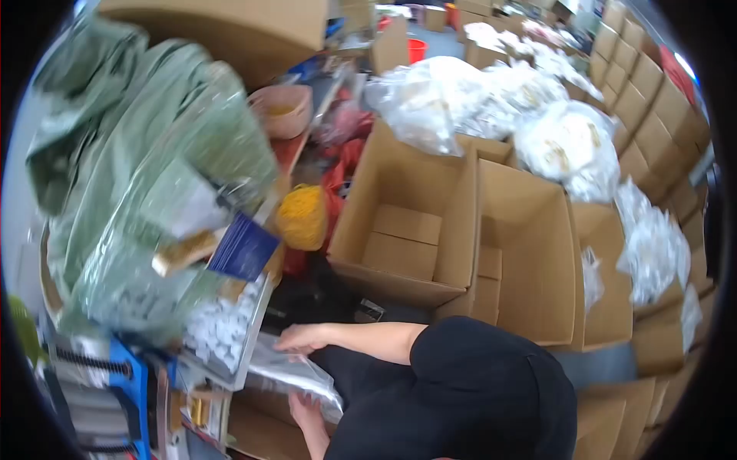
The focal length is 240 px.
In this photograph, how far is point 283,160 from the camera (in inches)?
26.18

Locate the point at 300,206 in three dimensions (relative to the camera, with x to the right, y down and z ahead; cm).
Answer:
(-11.2, -3.6, 41.7)

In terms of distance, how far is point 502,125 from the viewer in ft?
2.421

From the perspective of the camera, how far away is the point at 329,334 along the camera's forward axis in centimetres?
43.2

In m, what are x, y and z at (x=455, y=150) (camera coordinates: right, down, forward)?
(0.317, -0.258, 0.739)

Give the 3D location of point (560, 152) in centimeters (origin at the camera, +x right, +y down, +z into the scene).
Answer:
(72.5, -26.8, 60.8)

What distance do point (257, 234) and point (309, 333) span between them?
0.839 feet

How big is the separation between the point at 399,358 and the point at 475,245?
0.355 metres

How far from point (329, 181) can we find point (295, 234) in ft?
1.882

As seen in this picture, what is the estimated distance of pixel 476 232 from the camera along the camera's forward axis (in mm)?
584

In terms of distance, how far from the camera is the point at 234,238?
0.265 meters

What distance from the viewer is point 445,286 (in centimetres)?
52.4

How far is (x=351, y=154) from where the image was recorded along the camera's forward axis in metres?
1.065

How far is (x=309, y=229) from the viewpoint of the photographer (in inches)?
16.28

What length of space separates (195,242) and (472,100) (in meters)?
0.910

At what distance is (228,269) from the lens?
0.897ft

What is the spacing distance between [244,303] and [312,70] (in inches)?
36.34
